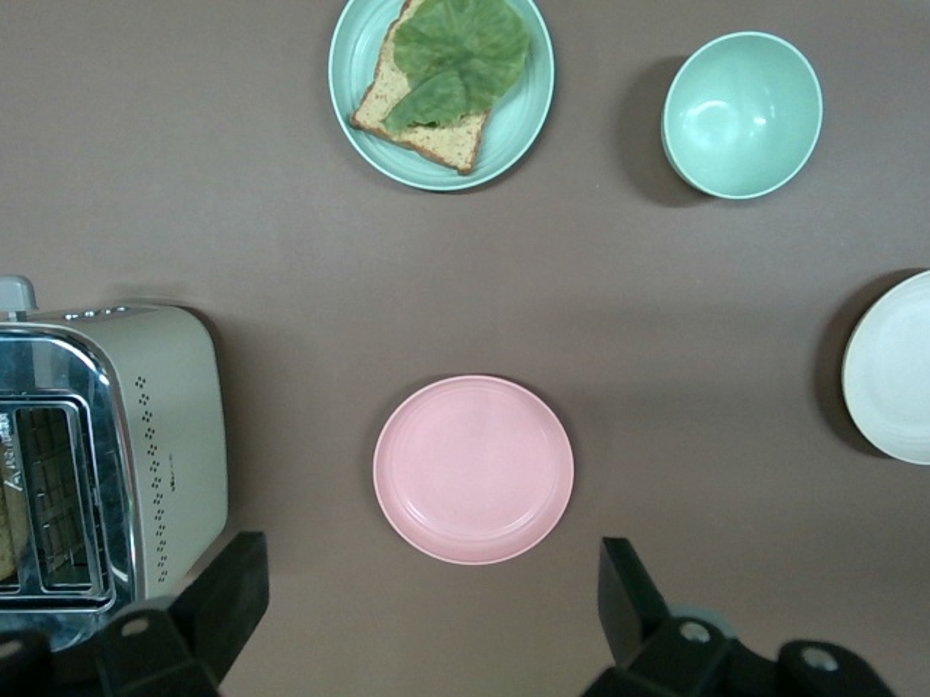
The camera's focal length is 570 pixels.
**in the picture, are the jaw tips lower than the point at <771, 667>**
No.

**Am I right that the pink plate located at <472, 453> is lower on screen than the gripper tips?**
No.

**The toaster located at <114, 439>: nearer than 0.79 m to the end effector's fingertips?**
Yes

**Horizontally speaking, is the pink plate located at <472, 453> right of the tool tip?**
Yes

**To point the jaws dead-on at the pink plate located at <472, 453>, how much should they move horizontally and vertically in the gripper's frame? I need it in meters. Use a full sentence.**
In the end effector's frame, pointing the fingers straight at the pink plate located at <472, 453> calls for a shift of 0.01 m to the right and 0.08 m down.

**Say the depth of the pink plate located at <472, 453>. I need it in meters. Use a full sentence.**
Along the camera's viewing axis, the pink plate located at <472, 453> is 0.58 m out.

